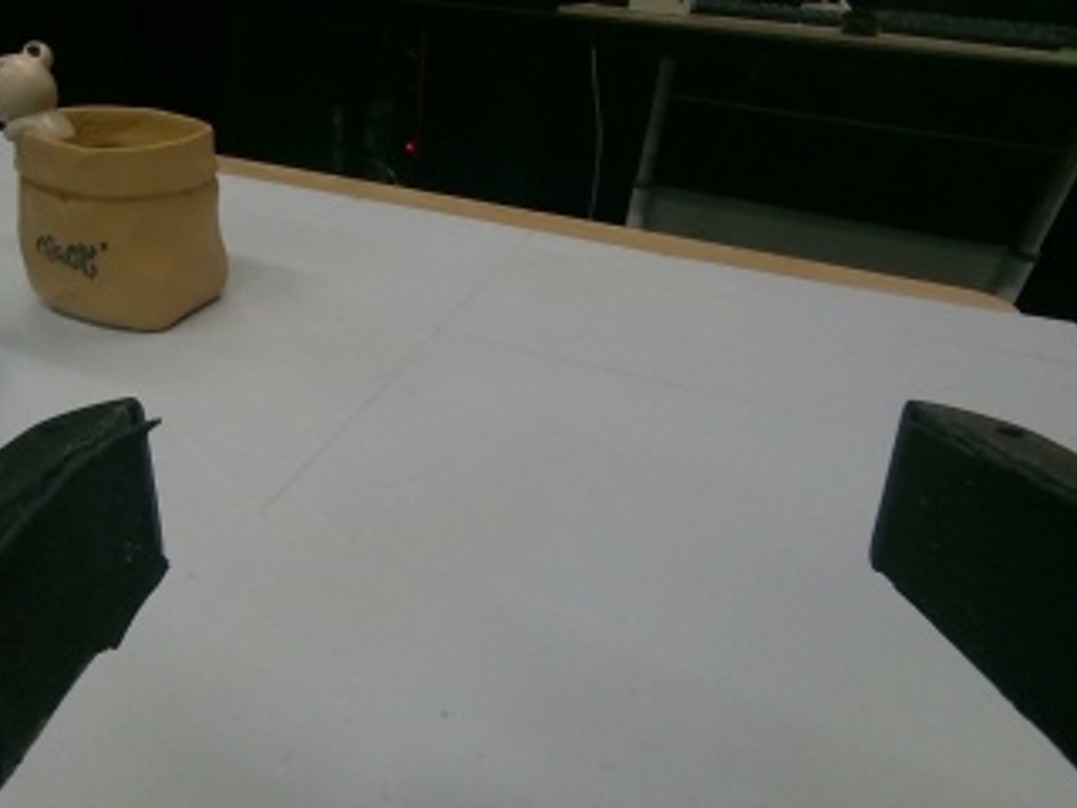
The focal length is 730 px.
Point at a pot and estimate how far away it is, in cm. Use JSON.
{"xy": [119, 213], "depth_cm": 27.7}
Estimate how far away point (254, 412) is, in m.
0.26
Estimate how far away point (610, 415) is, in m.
0.27
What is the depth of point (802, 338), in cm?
33.5
